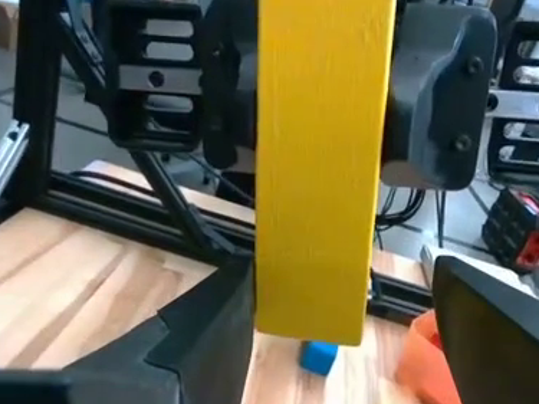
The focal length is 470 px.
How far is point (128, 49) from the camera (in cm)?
17.9
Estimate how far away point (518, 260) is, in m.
2.940
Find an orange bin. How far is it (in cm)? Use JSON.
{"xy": [424, 373], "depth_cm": 47.8}
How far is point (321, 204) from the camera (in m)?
0.100
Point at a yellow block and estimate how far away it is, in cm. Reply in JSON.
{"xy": [325, 20], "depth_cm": 8.9}
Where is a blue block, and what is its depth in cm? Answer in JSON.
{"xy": [322, 354], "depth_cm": 46.2}
